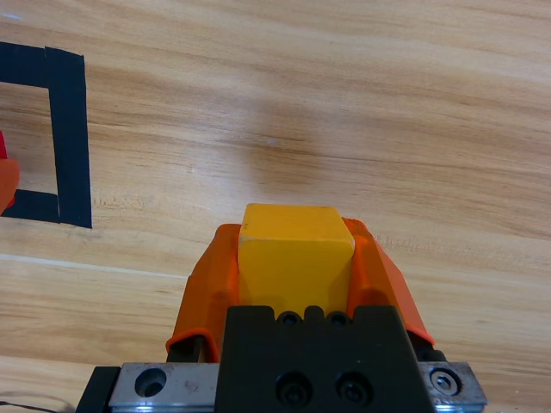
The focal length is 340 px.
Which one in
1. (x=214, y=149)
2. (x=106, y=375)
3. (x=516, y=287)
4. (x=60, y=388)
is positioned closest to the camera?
(x=106, y=375)

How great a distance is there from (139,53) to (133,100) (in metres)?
0.024

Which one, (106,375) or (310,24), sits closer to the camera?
(106,375)

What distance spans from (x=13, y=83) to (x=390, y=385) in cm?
22.7

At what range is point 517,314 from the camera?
0.249 metres

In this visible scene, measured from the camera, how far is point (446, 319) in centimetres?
25.0

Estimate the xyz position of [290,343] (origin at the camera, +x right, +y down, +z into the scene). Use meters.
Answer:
(0.003, 0.028, 0.074)

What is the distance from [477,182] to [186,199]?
0.593 feet

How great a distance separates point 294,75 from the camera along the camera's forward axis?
18.2 cm

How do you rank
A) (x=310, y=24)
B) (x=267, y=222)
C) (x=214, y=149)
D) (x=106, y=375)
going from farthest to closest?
1. (x=214, y=149)
2. (x=310, y=24)
3. (x=267, y=222)
4. (x=106, y=375)

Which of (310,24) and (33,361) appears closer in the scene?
(310,24)

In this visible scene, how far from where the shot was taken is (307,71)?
0.595ft

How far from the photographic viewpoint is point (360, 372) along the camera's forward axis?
0.222ft

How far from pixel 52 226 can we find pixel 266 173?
0.142 metres

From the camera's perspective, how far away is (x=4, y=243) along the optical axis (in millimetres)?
218

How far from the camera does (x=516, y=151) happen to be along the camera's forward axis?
20.1 centimetres

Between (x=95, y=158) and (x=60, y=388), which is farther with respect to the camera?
(x=60, y=388)

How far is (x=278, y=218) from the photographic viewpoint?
0.126 m

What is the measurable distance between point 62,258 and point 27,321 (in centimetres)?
6.5

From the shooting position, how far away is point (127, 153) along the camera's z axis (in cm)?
19.7

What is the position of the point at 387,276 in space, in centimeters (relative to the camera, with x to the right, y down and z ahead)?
(3.5, 1.9, 10.4)

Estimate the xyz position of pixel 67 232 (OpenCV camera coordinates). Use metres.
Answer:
(-0.134, 0.012, 0.216)

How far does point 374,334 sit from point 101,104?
0.605 feet
